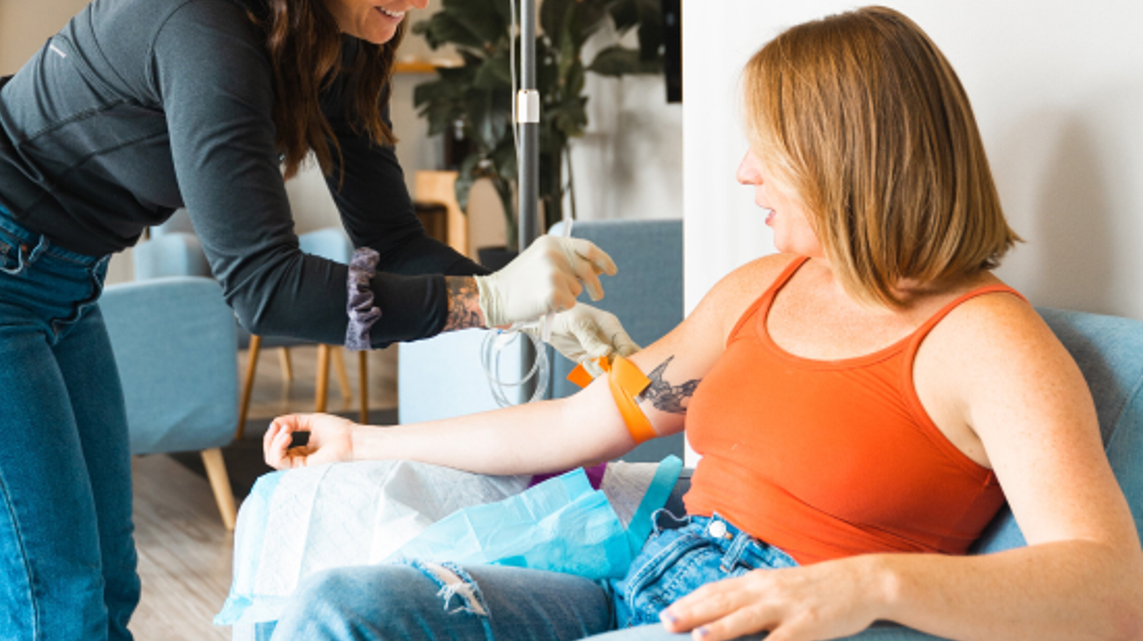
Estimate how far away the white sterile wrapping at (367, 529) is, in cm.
147.3
